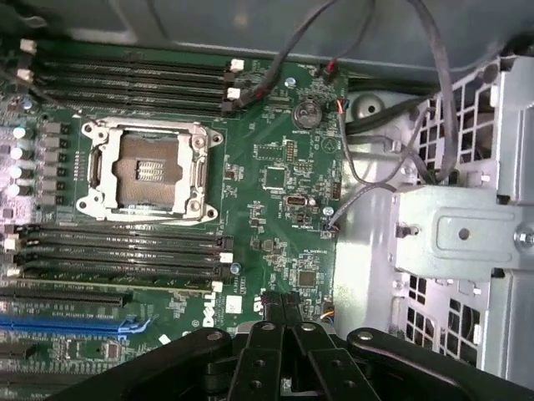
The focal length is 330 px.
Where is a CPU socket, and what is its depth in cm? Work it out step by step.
Position in the image: (147, 175)
Edges: (88, 167), (206, 175)
Apparent span = √((206 - 88)² + (175 - 167)²) = 118 px
Physical span ≈ 8.4 cm
Distance = focal length × physical span / apparent span = 330 × 8.4 / 118 = 23.5 cm
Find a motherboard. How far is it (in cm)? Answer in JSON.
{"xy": [158, 205], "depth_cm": 24.1}
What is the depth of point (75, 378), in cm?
24.0
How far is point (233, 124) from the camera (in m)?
0.247
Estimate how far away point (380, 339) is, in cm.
10.0
